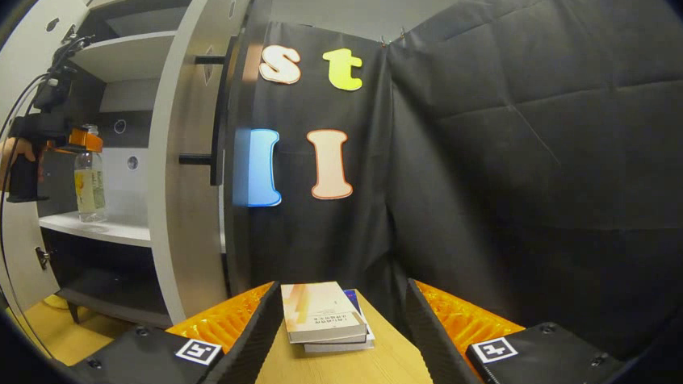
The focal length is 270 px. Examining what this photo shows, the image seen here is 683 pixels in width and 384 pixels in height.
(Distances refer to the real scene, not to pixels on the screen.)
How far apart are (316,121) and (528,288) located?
1032mm

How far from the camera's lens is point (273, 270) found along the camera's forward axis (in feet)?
3.041

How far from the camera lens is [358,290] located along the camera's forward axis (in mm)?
1066

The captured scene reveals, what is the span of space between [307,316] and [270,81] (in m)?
0.945

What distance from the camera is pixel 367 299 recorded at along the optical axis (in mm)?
1077

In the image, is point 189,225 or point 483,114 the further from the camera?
point 483,114

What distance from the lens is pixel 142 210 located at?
0.606m

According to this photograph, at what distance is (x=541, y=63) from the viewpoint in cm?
49.2

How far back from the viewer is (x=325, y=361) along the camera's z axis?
0.482 meters

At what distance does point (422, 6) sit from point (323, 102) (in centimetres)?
119.1

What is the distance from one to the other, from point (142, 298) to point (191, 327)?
623 millimetres

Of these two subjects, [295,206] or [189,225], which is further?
[295,206]

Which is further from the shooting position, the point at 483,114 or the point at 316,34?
the point at 316,34

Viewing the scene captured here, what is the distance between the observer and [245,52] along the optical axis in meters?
0.372

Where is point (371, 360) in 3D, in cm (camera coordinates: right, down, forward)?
(6.8, 43.9, 46.7)

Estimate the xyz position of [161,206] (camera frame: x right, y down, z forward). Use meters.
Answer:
(-0.129, 0.014, 0.151)

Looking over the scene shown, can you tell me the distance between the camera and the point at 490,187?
0.717 m

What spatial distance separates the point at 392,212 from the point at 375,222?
8.7 centimetres

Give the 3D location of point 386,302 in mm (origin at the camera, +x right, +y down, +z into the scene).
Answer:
(209, 596, 1095)

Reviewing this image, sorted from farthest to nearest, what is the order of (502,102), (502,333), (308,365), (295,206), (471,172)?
(295,206)
(471,172)
(502,102)
(308,365)
(502,333)

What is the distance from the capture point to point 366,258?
1084 millimetres

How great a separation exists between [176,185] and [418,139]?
98.7 cm

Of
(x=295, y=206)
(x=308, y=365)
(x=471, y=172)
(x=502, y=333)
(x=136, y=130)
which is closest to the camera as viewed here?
(x=502, y=333)
